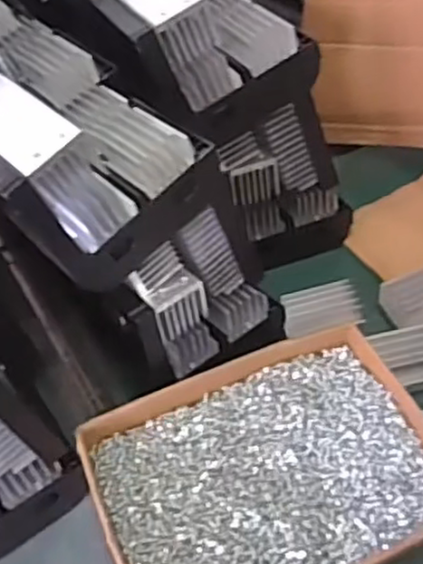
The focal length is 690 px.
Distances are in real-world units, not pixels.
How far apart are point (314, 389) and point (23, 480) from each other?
0.658 ft

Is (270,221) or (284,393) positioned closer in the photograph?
(284,393)

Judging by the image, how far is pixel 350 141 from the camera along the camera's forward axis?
63.8 centimetres

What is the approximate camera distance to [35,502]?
0.45m

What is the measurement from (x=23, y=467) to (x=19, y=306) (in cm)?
16.8

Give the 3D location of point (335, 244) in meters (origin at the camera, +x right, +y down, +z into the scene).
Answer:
(0.107, -0.033, 0.604)

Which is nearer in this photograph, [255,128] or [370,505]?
[370,505]

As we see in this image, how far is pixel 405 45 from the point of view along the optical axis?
577 millimetres

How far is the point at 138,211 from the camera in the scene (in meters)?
0.41

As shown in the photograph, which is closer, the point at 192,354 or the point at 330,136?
the point at 192,354

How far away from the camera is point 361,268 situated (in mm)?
578

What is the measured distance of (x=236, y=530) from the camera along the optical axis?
422 mm

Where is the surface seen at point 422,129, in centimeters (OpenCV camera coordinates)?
(19.3, -14.0, 63.3)

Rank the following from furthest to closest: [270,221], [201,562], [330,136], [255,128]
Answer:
[330,136] → [270,221] → [255,128] → [201,562]

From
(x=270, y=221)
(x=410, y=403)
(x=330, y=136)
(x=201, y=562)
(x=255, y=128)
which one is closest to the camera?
(x=201, y=562)

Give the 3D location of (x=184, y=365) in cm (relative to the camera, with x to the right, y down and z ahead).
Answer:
(-1.9, 5.7, 48.4)

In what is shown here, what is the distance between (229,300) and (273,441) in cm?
10.0

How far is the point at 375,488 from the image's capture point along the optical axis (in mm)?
440

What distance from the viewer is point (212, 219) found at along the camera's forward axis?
0.46 m

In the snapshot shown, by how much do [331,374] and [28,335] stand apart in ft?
0.77

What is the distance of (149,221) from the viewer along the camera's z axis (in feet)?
1.36

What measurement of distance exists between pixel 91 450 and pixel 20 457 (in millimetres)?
52

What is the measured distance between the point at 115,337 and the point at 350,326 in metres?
0.17
